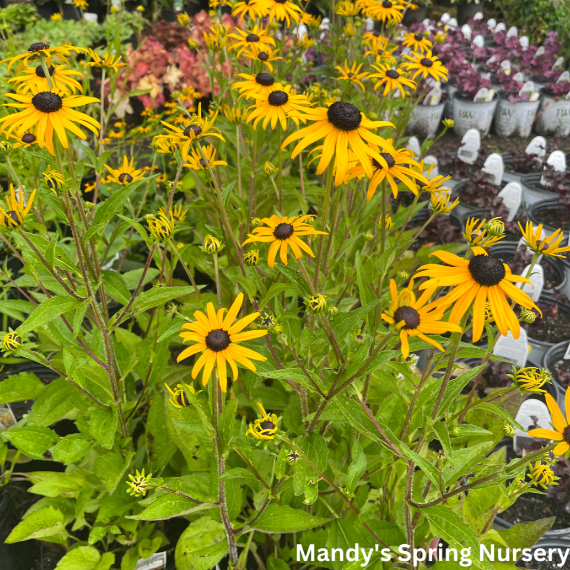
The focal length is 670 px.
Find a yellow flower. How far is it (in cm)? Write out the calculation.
Position in the image: (221, 342)
Edge pixels: (195, 377), (243, 294)
Size in the image = √((243 − 195)² + (377 − 294)²) = 96 px
Actual size ≈ 6.1 cm
Depth = focal length × actual size ÷ size in the image = 670 × 6.1 ÷ 96 = 42.6 cm
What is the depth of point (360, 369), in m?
0.46
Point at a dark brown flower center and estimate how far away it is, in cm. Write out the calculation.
Position in the image: (487, 270)
Edge pixels: (469, 262), (504, 277)
Size in the image = √((504 − 469)² + (277 − 262)²) = 38 px
Actual size ≈ 2.2 cm
Depth = focal length × actual size ÷ size in the image = 670 × 2.2 ÷ 38 = 38.8 cm
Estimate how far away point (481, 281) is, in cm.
40.0
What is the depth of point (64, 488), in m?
0.62
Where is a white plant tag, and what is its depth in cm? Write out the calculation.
Position in the image: (528, 420)
Edge pixels: (513, 448), (541, 402)
Size in the image = √((541 − 513)² + (448 − 402)²) = 54 px
Actual size ≈ 5.9 cm
Depth = focal length × actual size ÷ size in the image = 670 × 5.9 ÷ 54 = 73.2 cm
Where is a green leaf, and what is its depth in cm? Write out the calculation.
Position in the image: (170, 508)
Edge pixels: (127, 517), (214, 503)
Size in the image = √((214 − 127)² + (517 − 503)²) = 88 px
Actual size ≈ 6.7 cm
Depth = focal length × actual size ÷ size in the image = 670 × 6.7 ÷ 88 = 51.0 cm
